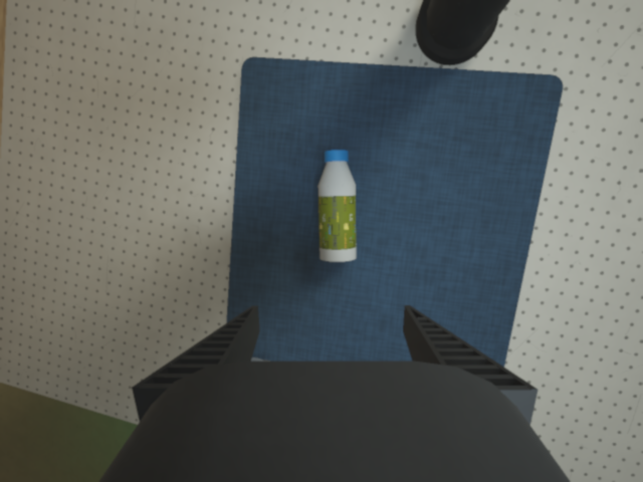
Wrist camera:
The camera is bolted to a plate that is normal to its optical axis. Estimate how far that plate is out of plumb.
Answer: ~79°
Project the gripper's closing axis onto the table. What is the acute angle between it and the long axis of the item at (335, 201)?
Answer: ~89°
